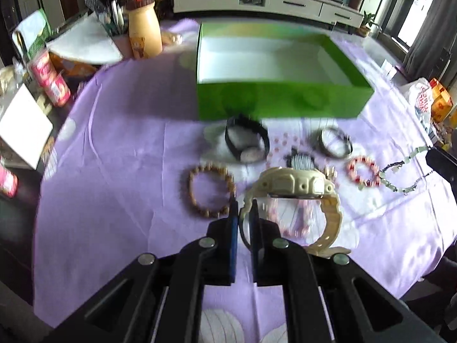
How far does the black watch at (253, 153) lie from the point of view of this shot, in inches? 9 in
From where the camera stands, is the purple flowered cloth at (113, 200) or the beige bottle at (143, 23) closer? the purple flowered cloth
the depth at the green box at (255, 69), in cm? 36 cm
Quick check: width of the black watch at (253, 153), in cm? 6 cm
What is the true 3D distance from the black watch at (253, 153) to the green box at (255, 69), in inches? 8 in
